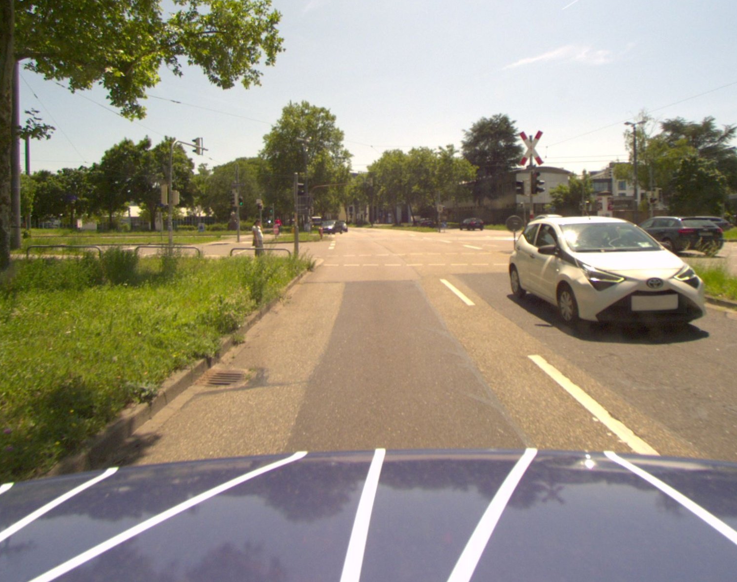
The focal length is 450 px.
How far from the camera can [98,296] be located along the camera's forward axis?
342 inches

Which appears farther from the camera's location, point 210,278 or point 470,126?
point 470,126

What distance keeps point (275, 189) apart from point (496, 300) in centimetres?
5826

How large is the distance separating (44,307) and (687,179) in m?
54.9

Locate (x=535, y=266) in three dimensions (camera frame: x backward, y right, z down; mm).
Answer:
(-7082, 2684, -407)

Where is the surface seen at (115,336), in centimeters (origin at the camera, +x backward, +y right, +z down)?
(-561, -303, 51)

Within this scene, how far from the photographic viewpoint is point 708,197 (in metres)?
44.2

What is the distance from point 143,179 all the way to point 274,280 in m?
52.7

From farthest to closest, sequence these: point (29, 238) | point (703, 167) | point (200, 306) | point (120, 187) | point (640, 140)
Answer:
point (120, 187) → point (640, 140) → point (703, 167) → point (29, 238) → point (200, 306)

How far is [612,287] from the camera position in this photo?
244 inches

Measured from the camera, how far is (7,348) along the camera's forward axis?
5440mm

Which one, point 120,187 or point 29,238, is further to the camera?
point 120,187

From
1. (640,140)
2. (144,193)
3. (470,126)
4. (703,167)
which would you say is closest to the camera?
(703,167)

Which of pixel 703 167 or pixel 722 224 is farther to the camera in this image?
pixel 703 167

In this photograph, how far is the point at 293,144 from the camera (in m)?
58.8

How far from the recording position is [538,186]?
2693 inches

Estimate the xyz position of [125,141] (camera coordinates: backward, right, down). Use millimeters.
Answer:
(-54246, -30093, -18594)

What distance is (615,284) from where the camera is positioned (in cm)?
618

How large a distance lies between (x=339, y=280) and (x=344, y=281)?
0.40 meters

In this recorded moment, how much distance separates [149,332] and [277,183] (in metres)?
56.9

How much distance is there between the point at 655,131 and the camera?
48546mm

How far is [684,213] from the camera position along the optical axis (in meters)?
50.2

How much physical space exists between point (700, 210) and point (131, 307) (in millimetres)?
59882
